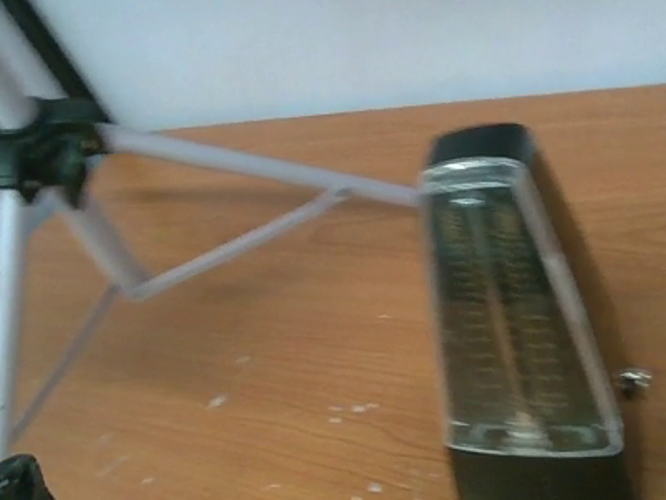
Looking at this photo, what's the depth of the point at [50, 267]? Measure in centimeters. No need to be exact.
In camera coordinates, the point at [50, 267] has a depth of 72 cm.

The point at [226, 249] is how far from the camera? Measure in centimeters. No need to be exact.
From the look of it, the point at [226, 249] is 57 cm from the camera.

Not the pixel distance, the real one: how far is the point at [166, 202] from the point at [50, 267]? Measure in centimeters. No need to be exact.
The actual distance between the point at [166, 202] and the point at [50, 267] is close to 14 cm.

Tell me the distance from the viewpoint to the point at [65, 346]. Measure in centimeters. No need to be exact.
The estimated depth of the point at [65, 346] from the camera is 59 cm.

Any idea how far the point at [226, 249] is from the point at [65, 346]? Measure in centimeters. No need to be exact.
The actual distance between the point at [226, 249] and the point at [65, 346] is close to 17 cm.

For this image, determine the depth of the point at [166, 202]. Measure in centimeters. No need to be exact.
Seen from the camera, the point at [166, 202] lies at a depth of 73 cm.

Quick check: how far is the point at [285, 199] from the point at [302, 148]? Measure in centimeters. No need to be exact.
As the crow flies, the point at [285, 199] to the point at [302, 148] is 9 cm.

